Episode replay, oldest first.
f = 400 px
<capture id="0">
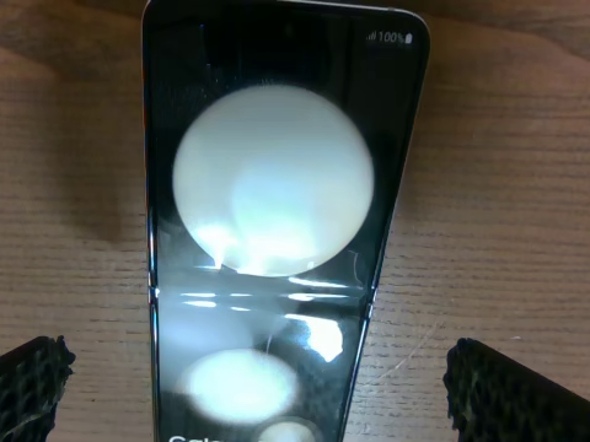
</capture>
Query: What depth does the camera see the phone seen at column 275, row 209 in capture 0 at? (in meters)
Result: 0.113 m
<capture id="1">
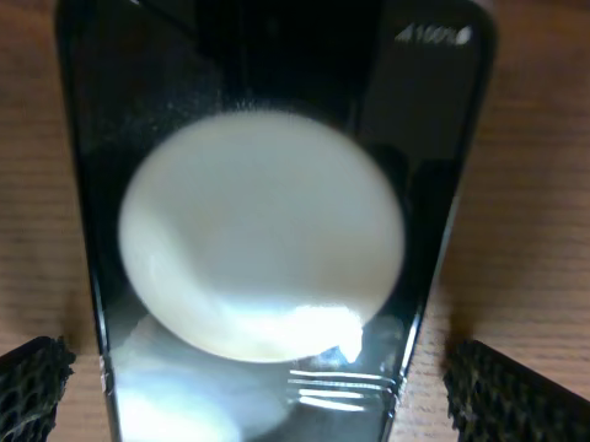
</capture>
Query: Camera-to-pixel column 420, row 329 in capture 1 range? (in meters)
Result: 0.096 m
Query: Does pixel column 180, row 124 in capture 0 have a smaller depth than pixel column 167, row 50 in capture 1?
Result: No
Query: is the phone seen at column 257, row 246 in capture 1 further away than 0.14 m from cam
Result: No
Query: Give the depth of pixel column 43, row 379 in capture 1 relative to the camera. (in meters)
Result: 0.084 m
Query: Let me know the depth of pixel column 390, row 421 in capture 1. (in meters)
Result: 0.102 m
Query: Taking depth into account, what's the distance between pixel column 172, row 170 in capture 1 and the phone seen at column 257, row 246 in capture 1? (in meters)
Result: 0.021 m
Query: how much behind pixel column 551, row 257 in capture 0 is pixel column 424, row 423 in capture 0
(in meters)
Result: 0.023 m
